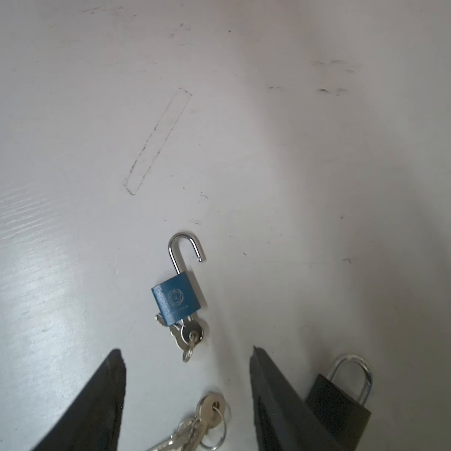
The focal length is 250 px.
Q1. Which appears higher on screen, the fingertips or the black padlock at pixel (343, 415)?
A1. The fingertips

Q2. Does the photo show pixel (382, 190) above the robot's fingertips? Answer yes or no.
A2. Yes

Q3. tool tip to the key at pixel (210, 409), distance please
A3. 8.4 cm

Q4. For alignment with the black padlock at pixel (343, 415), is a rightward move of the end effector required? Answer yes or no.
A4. Yes

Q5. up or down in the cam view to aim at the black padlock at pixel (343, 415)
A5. Down

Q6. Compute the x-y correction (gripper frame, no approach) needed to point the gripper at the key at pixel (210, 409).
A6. Right by 1.5 cm / down by 7.8 cm

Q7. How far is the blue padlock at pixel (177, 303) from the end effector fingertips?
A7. 6.4 cm

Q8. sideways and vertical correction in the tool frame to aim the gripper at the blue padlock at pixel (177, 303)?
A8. Left by 0.5 cm / down by 2.7 cm

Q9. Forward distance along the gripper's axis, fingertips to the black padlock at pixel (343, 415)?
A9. 2.1 cm

